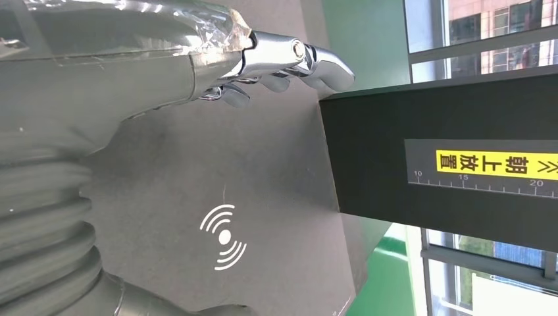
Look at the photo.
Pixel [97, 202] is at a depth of 0.154 meters.
